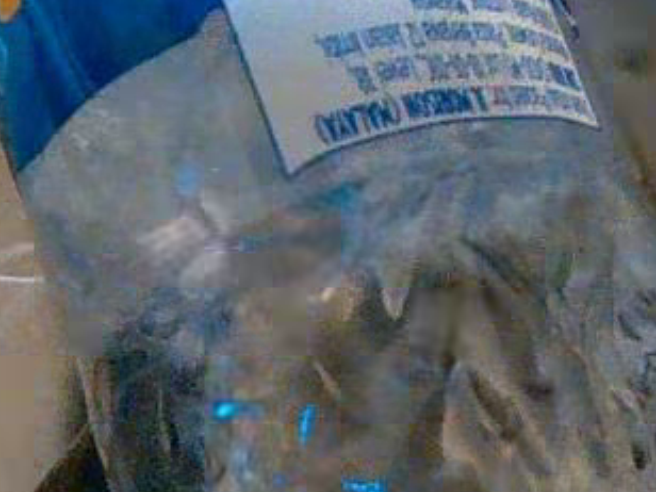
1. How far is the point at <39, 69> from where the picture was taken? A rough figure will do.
7 centimetres
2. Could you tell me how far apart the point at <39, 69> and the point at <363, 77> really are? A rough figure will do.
3 centimetres
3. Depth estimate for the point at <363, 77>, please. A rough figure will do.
6 centimetres
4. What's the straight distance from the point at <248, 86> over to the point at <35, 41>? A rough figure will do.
2 centimetres
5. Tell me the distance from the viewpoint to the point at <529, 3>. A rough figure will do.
8 centimetres
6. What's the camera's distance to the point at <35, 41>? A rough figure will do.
7 centimetres
